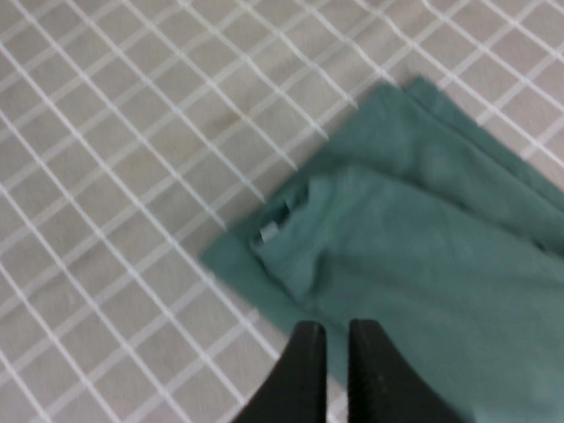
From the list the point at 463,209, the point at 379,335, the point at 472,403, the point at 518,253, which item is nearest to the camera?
the point at 379,335

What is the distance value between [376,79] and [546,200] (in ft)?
0.586

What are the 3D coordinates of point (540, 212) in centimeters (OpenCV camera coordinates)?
(19.9, 0.1, 40.0)

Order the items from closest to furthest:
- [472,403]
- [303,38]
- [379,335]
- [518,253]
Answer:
1. [379,335]
2. [472,403]
3. [518,253]
4. [303,38]

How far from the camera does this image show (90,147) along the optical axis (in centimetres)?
49.9

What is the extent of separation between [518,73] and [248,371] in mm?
337

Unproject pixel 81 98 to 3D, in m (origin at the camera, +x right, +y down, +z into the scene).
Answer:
(-0.188, -0.106, 0.521)

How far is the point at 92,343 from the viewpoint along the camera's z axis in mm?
431

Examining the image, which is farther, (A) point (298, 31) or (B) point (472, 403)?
(A) point (298, 31)

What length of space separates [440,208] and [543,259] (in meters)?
0.079

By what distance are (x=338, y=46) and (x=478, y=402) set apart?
1.079 feet

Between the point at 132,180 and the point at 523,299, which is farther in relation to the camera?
the point at 132,180

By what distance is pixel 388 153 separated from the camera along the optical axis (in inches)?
17.41

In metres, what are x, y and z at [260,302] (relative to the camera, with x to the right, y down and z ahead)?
(-0.016, 0.069, 0.400)

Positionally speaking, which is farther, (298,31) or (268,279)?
(298,31)

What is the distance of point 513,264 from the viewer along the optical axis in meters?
0.363

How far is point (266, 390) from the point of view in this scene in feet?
0.279

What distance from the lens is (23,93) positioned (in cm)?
53.3

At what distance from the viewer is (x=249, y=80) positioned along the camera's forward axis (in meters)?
0.498

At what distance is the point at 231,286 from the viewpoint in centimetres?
42.9

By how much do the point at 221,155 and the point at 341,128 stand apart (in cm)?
10.7

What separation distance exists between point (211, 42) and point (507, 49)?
0.899 ft

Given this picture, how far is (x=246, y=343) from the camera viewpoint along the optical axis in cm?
41.2
